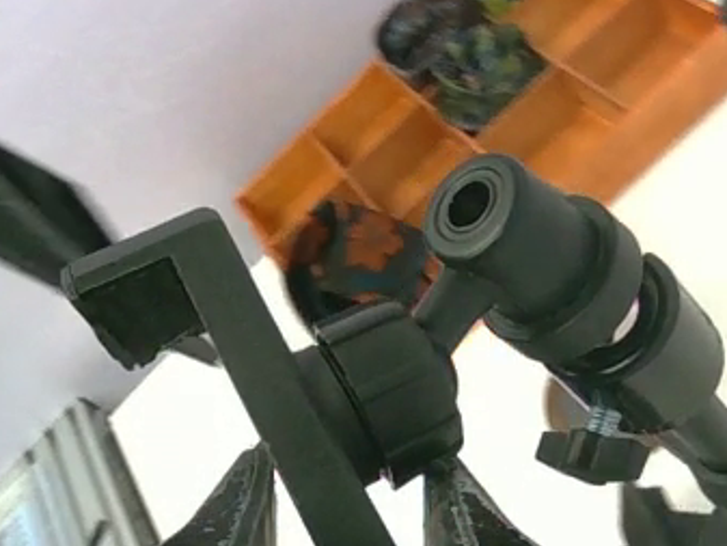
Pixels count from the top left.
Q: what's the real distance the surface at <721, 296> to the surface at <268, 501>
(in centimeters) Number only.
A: 49.5
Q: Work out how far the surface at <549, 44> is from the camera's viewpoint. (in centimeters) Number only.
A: 74.1
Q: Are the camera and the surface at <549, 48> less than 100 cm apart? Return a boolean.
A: True
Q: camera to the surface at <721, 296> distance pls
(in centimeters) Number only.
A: 56.2
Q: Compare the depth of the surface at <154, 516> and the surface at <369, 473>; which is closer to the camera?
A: surface at <369, 473>
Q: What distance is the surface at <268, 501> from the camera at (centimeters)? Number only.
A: 12.3
